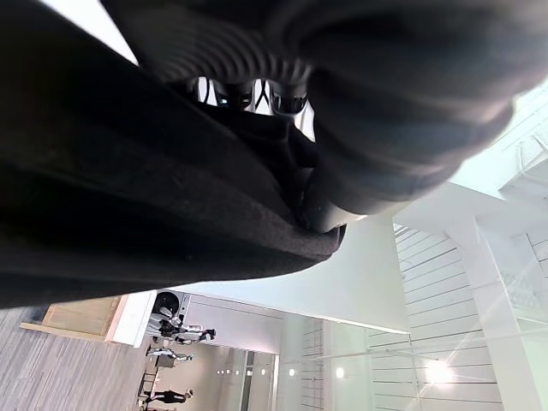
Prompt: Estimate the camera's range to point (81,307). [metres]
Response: 1.410 m

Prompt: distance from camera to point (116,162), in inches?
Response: 3.6 in

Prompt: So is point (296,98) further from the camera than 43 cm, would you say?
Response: no

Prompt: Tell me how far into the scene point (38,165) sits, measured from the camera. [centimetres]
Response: 8.3 cm

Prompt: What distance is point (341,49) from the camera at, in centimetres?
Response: 7.8 cm

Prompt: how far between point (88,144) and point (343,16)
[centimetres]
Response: 8.7 cm

